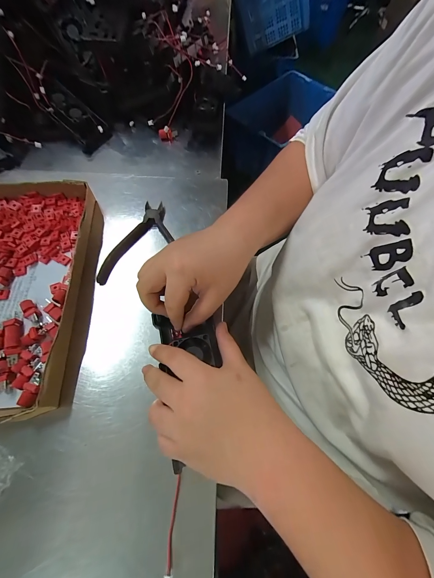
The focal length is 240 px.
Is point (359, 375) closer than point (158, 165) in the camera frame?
Yes

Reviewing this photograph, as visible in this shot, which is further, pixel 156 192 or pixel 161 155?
pixel 161 155

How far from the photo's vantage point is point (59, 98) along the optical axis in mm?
437

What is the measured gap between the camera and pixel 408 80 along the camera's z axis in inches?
7.46

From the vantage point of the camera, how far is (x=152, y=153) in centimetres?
45.4

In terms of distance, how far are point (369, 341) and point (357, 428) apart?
98 mm

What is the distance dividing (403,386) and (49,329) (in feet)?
1.153

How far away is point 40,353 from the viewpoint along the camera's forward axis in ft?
0.927

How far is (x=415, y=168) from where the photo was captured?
18.0 centimetres

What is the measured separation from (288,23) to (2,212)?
6.510ft

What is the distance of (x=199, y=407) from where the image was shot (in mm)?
192

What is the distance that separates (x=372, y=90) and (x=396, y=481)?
14.60 inches

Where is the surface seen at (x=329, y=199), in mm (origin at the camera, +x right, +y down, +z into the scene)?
(119, -95, 258)

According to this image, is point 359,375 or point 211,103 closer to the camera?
point 359,375

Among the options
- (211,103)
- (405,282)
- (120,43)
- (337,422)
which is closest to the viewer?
(405,282)

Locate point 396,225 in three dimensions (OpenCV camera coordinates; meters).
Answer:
(0.140, -0.049, 0.190)

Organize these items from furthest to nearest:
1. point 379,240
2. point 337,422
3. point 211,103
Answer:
point 211,103 > point 337,422 > point 379,240

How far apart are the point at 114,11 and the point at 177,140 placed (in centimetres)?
24.7

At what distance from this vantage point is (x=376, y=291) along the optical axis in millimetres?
206

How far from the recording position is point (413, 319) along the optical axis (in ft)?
0.577

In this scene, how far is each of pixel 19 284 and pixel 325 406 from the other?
16.37 inches

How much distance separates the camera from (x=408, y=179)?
0.185 m

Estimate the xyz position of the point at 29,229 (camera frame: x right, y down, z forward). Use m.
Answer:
(-0.268, -0.085, 0.347)
